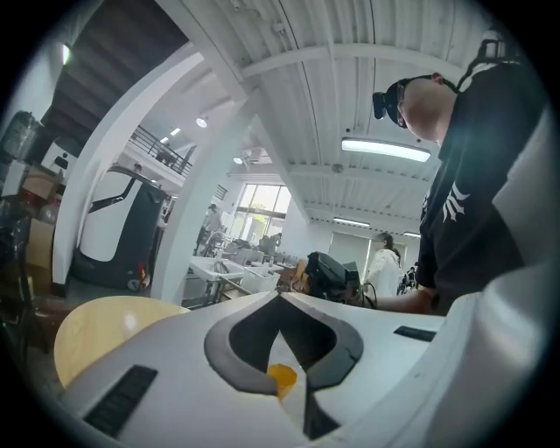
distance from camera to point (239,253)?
238 centimetres.
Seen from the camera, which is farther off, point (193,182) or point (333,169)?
Point (333,169).
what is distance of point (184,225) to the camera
88 centimetres.
